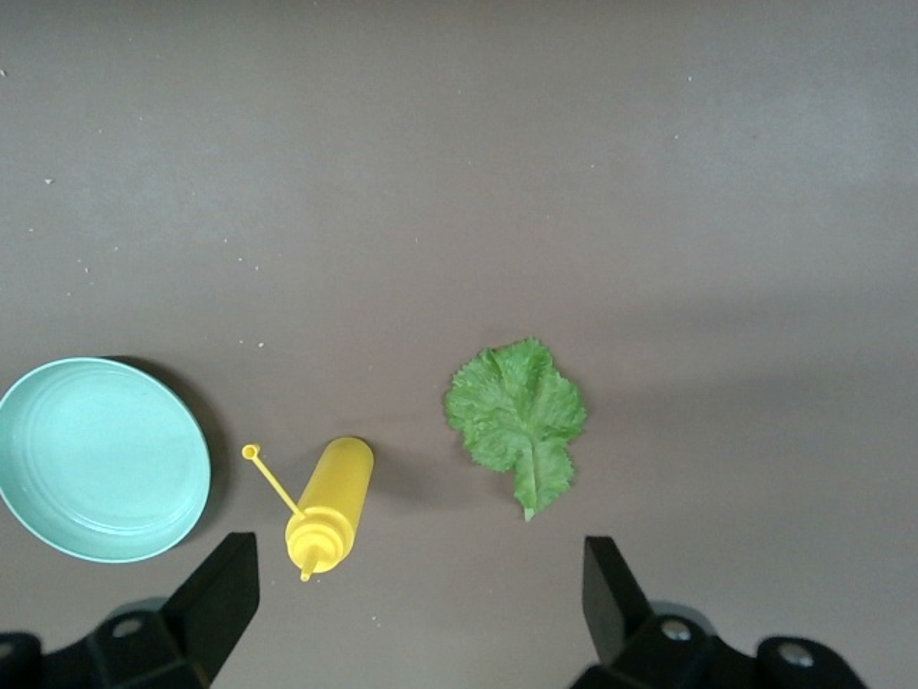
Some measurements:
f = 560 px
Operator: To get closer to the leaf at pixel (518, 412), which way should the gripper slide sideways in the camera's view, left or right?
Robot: right
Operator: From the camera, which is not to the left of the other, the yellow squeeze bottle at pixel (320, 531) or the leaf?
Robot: the leaf
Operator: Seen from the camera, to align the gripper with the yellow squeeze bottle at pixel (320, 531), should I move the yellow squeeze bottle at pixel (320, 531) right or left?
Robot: right
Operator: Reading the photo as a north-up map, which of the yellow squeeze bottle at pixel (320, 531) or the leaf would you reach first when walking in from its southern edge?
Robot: the yellow squeeze bottle
